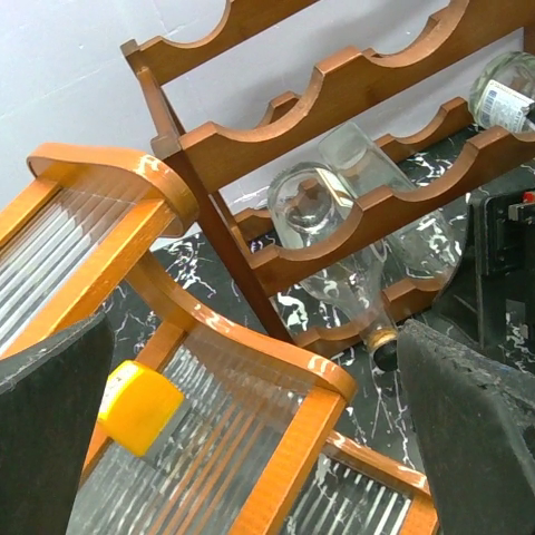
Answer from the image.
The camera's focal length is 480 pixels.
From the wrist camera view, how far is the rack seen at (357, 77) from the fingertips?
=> approx. 0.196 meters
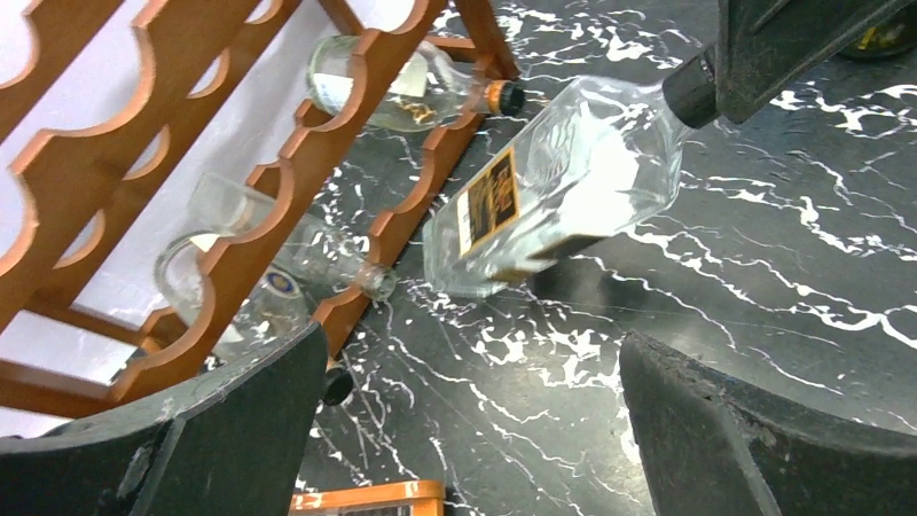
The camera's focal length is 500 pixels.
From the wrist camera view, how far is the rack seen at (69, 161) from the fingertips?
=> approx. 0.235 meters
